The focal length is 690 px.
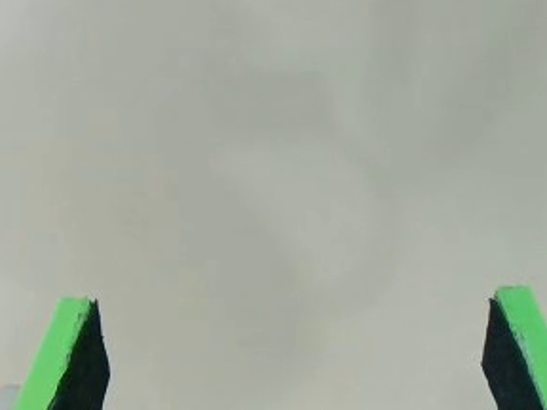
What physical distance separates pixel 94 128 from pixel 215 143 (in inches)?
2.42

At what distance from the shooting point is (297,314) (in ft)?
1.102

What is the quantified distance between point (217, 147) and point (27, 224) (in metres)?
0.107

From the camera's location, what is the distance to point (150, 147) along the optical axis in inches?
13.03

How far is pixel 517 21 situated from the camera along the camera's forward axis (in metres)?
0.315

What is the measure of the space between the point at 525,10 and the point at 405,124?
0.084 meters

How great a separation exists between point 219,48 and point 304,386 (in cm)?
17.2

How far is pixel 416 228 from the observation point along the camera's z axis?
1.078ft

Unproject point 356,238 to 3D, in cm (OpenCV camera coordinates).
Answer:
(4.0, 1.6, 33.0)

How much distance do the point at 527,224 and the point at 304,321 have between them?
11.9 centimetres

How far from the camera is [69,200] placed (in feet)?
1.102

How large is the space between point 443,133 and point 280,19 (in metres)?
0.096

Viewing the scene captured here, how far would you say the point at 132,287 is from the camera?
33.9cm

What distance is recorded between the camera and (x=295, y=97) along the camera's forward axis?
325 millimetres

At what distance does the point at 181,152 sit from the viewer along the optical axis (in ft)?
1.084

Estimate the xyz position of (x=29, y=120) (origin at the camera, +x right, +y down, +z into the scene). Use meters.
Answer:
(-0.124, -0.041, 0.333)

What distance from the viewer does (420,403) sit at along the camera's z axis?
338 millimetres

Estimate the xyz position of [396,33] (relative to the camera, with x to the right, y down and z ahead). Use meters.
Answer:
(0.059, -0.082, 0.319)
